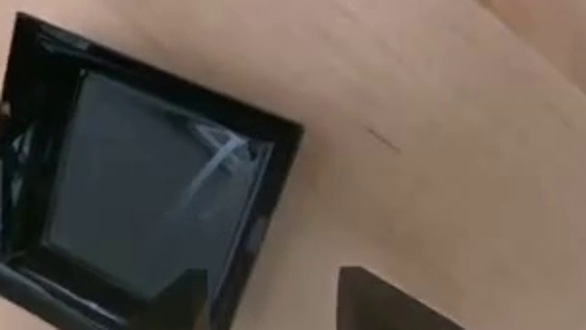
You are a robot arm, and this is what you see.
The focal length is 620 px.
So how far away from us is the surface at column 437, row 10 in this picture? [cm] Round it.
11
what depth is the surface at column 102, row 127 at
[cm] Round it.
13
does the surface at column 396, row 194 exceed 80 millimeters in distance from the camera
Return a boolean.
true
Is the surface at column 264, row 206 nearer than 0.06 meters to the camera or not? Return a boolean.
false
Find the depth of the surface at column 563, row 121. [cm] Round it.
11
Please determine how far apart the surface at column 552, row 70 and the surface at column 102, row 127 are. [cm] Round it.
9
